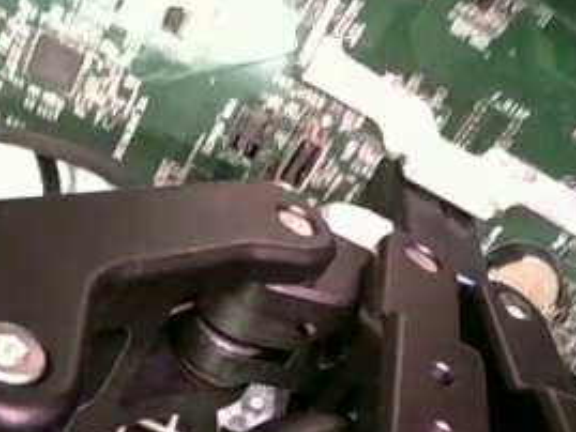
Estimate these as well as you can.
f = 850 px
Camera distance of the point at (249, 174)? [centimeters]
About 20.7 centimeters.
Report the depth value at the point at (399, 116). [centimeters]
13.9 centimeters from the camera.
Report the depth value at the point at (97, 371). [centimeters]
Looks like 9.7 centimeters.
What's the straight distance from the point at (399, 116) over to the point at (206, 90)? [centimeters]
Around 7.1 centimeters, point to point.
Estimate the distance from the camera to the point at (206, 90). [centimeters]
19.8 centimeters or so.
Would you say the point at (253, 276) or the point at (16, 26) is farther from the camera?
The point at (16, 26), I'd say.
